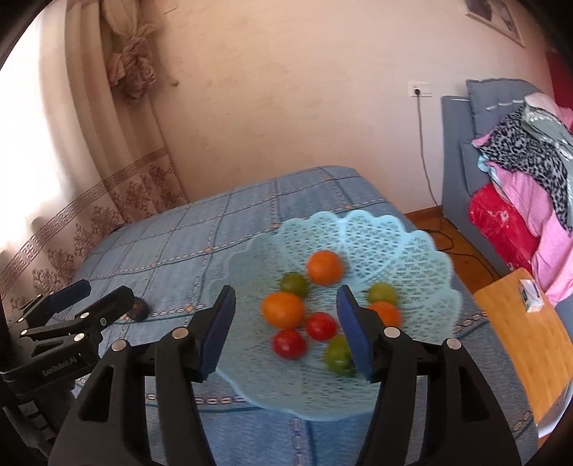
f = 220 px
* **the spot at <137, 281> depth value:** 0.342 meters
* **the spot at <336, 328>–the spot at <464, 255> distance:** 1.353 meters
* **the spot at <192, 183> depth estimate:** 1.219 meters
* **the spot at <163, 110> distance from the spot at <322, 143>:** 0.926 meters
* **lens-to-spot at <322, 143> distance:** 1.126 meters
* **Distance (the spot at <137, 281>, the spot at <192, 183>):** 1.000 meters
* **the spot at <464, 255> distance from lens:** 1.011 meters
* **depth of the spot at <163, 110>:** 0.961 meters
